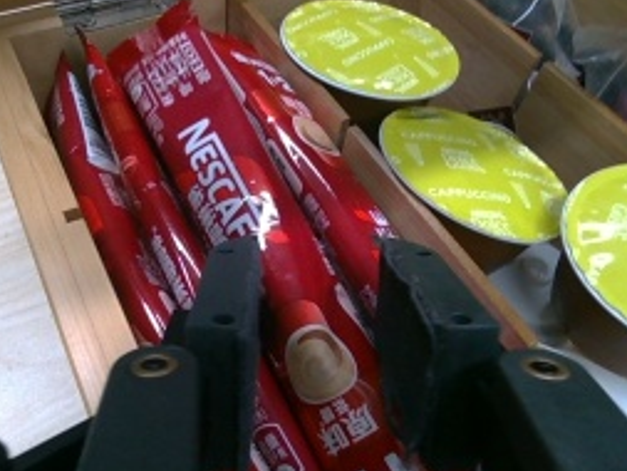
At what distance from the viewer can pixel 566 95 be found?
162mm

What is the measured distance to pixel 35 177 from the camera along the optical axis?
0.116m

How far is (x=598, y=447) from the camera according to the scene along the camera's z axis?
54mm

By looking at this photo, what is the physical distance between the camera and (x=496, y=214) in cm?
12.7

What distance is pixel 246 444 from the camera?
2.90 inches

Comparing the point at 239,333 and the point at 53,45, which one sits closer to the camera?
the point at 239,333

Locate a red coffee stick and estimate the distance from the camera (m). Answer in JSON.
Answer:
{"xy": [276, 259], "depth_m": 0.099}

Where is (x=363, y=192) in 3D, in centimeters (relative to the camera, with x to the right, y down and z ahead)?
(1.1, -1.0, 13.0)

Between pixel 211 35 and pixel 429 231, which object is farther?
pixel 211 35

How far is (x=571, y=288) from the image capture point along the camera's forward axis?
0.124m

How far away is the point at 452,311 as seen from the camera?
74 millimetres

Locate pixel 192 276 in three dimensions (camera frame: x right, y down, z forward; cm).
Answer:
(-2.6, 0.9, 11.3)

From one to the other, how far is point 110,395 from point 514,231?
97 mm

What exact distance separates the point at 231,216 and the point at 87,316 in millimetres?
36

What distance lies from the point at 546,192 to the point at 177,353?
0.361ft

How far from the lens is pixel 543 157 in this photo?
0.172 meters

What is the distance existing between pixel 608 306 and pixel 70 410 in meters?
0.147

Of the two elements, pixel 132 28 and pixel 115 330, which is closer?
pixel 115 330
